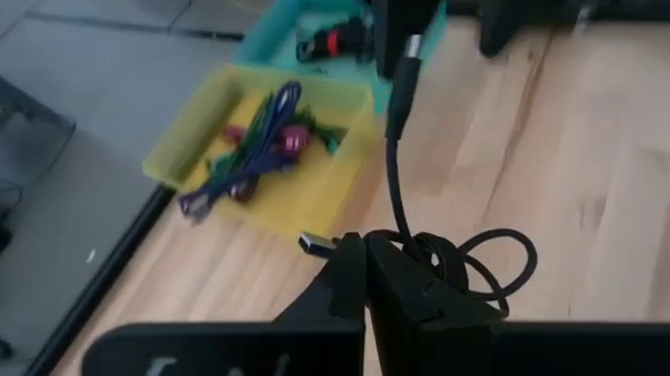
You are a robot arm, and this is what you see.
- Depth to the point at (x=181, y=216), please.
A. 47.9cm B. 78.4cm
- A
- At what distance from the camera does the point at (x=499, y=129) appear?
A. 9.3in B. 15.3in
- B
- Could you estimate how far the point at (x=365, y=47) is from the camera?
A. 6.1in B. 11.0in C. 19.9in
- C
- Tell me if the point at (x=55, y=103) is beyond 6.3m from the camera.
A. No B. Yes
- A
